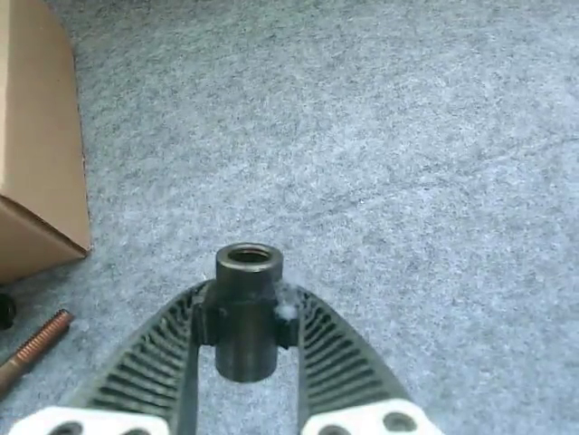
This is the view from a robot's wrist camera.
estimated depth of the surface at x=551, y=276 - 17.9 cm
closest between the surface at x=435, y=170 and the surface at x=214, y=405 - The surface at x=214, y=405
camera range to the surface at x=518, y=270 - 18.2 cm
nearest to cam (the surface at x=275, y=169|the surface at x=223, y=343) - The surface at x=223, y=343
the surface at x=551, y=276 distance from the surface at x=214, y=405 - 15.5 cm
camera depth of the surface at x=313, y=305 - 11.2 cm
